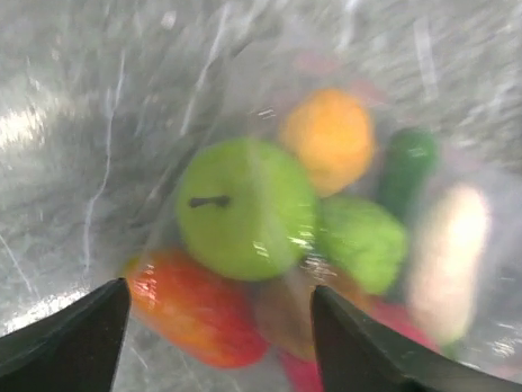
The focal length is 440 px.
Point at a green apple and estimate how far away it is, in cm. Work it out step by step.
Location: (245, 195)
Opposite edges: (246, 137), (246, 279)
Size in pixels = 279 - 137 = 142 px
Actual size ~ 7.5 cm
Depth = focal length * actual size / size in pixels = 440 * 7.5 / 142 = 23.2 cm
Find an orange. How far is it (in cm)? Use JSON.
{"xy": [329, 133], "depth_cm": 24.8}
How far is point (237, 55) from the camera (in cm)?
27.7
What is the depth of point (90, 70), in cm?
25.1
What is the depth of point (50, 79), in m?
0.244
